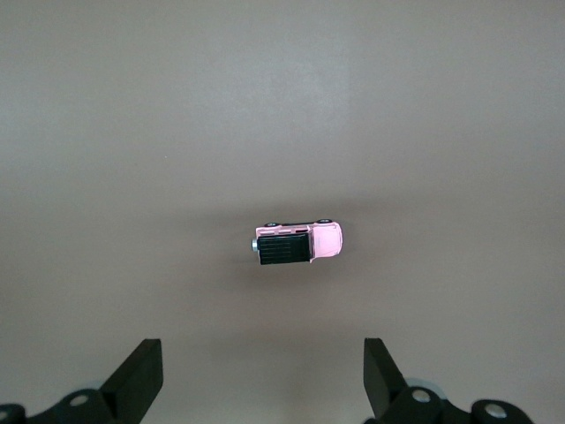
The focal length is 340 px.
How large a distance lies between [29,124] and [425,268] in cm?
62.6

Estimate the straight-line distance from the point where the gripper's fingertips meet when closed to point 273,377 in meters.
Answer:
0.460

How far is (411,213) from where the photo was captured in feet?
1.676

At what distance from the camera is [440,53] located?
0.462m

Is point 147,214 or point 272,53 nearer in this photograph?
point 272,53

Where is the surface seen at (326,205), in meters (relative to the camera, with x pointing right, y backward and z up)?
(0.061, -0.510, 0.016)

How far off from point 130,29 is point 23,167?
0.843ft

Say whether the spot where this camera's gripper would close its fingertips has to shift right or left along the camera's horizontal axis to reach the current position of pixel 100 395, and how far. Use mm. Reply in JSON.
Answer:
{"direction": "left", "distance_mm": 46}

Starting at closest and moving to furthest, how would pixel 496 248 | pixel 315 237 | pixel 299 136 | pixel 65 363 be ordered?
pixel 315 237 → pixel 299 136 → pixel 496 248 → pixel 65 363

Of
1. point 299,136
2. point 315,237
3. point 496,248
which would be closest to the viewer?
point 315,237

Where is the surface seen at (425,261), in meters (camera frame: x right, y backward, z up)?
(0.216, -0.527, -0.070)

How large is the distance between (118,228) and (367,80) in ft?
1.395

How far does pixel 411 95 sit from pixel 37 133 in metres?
0.538

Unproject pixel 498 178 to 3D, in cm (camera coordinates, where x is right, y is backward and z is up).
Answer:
(31.3, -49.8, 5.4)

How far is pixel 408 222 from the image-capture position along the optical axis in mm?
514

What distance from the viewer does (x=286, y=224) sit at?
0.498 metres

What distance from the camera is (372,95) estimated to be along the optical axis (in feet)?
1.559

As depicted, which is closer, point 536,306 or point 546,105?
point 546,105

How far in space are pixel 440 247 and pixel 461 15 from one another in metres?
0.323

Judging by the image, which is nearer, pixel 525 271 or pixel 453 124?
pixel 453 124

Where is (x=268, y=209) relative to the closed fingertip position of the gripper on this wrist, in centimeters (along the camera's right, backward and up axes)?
(-1.4, -34.8, 7.1)

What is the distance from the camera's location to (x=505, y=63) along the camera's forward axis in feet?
1.521

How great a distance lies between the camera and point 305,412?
58.7 cm

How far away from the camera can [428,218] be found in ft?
1.681

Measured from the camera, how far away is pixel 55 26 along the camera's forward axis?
46.0 cm

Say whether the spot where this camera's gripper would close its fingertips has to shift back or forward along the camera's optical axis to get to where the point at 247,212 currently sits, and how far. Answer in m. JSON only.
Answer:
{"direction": "forward", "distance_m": 0.349}

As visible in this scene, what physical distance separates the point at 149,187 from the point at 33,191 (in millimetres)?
178
